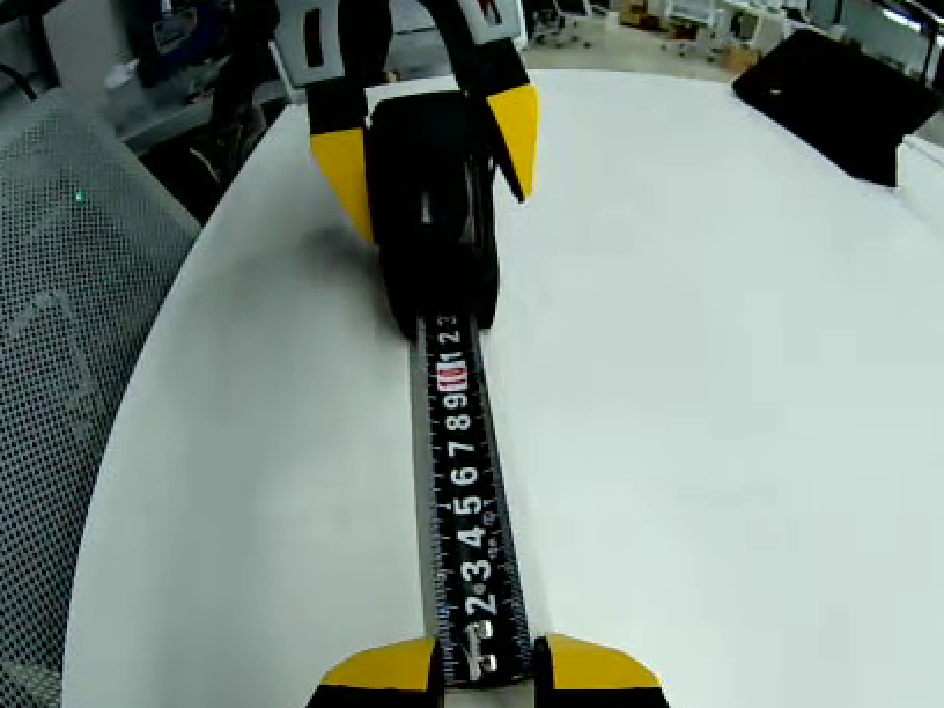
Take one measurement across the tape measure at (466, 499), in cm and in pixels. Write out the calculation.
Actual span ≈ 2.3 cm
Opposite edges: (426, 506), (504, 494)
Span in the image = √((504 − 426)² + (506 − 494)²) = 79 px
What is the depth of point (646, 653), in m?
0.115
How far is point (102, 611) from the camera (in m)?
0.122
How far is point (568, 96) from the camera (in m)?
0.414
